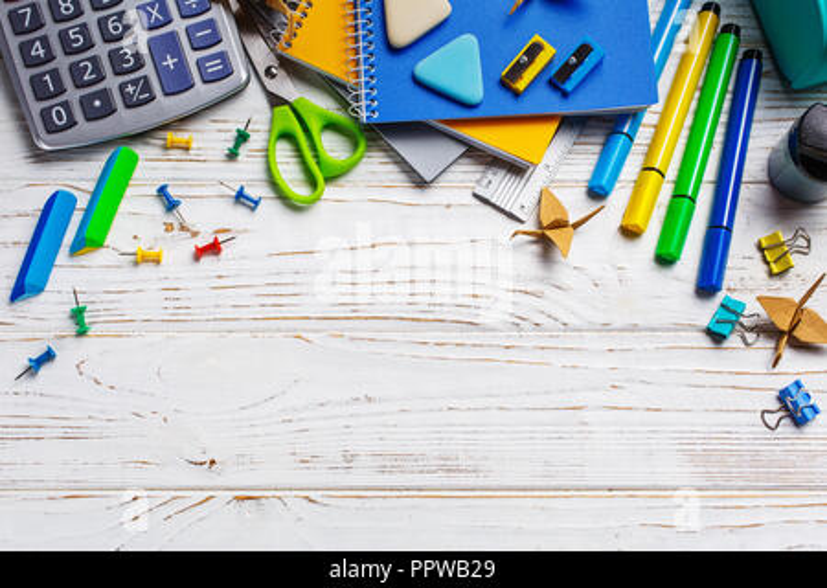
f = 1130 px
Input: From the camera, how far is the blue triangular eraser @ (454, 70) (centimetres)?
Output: The camera is 58.4 centimetres from the blue triangular eraser @ (454, 70).
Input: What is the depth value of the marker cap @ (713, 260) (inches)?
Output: The camera is 22.7 inches from the marker cap @ (713, 260).
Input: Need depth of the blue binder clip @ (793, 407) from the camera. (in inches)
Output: 22.3 inches.
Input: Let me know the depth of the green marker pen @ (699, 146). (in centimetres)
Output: 58.8 centimetres, roughly.
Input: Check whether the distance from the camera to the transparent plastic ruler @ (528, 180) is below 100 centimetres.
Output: yes
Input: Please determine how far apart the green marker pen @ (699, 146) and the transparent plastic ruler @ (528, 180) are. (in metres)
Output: Around 0.091 metres.
